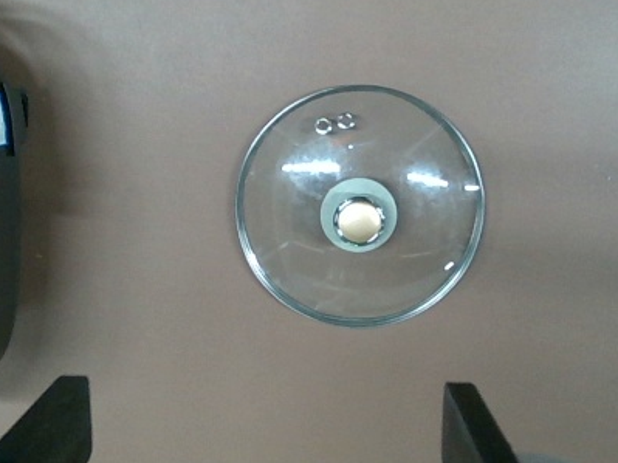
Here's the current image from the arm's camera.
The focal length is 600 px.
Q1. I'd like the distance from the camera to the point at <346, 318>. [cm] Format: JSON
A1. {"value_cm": 62.0}

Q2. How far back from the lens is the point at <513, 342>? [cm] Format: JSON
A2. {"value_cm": 62.1}

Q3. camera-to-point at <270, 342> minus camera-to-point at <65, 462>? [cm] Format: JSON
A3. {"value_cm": 49.2}

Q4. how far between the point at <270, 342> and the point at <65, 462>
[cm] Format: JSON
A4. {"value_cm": 49.6}

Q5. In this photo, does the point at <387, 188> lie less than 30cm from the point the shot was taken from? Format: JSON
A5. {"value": false}

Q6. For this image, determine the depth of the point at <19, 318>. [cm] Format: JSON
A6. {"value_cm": 63.4}

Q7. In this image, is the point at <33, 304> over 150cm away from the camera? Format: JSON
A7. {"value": false}

